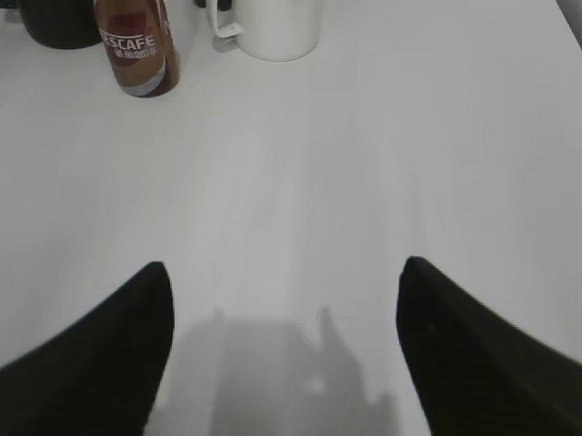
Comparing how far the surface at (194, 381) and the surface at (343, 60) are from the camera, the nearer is the surface at (194, 381).
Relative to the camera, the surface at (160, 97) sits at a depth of 39.4 cm.
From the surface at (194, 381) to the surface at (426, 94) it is 30.2 cm.
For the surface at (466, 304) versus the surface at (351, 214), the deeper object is the surface at (351, 214).
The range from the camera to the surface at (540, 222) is 32.8 cm.
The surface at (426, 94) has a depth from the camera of 40.1 cm.
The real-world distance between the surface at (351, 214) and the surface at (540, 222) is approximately 13.7 cm.
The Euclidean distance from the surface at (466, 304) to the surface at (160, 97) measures 35.7 cm.
